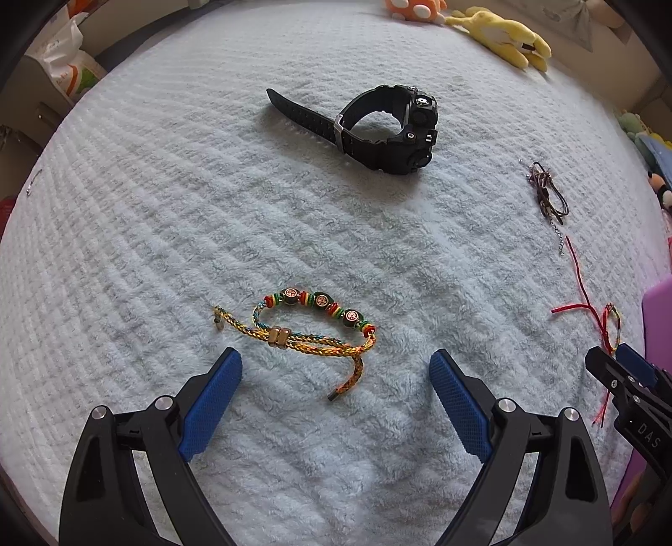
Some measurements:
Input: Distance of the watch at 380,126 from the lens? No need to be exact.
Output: Around 17cm
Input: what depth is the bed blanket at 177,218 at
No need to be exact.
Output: Around 14cm
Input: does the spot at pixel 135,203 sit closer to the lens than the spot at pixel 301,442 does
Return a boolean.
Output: False
